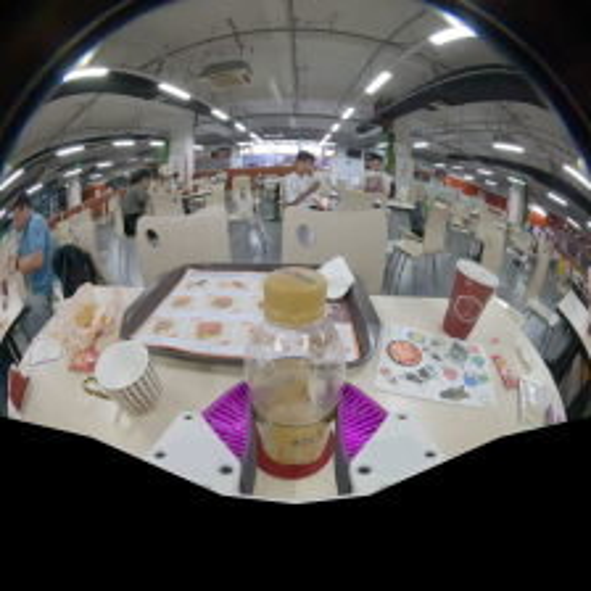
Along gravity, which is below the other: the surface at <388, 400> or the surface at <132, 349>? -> the surface at <388, 400>
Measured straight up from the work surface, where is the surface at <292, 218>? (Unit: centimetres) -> approx. 9.3 centimeters
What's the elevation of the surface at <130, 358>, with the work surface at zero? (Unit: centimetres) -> approx. 4.4 centimeters
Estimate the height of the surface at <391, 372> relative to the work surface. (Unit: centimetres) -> approx. 0.0 centimeters
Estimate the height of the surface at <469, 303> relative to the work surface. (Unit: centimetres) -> approx. 7.7 centimeters
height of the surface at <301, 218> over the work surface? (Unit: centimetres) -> approx. 9.3 centimeters
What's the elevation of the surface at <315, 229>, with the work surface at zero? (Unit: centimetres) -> approx. 6.2 centimeters
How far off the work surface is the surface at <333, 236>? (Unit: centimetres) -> approx. 4.3 centimeters
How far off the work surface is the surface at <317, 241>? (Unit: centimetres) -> approx. 2.9 centimeters
